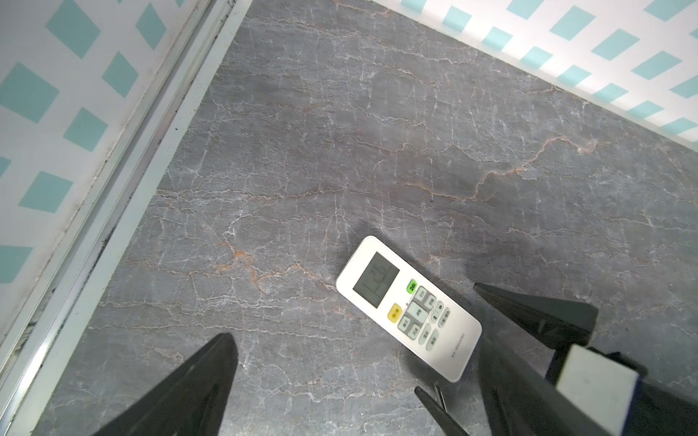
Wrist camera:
### What does the white remote control measure across in inches? Roughly is fine. Spell it out.
two inches

### Check the length of the white remote control. Report lengths in inches. Roughly is fine. Spell it out.
five inches

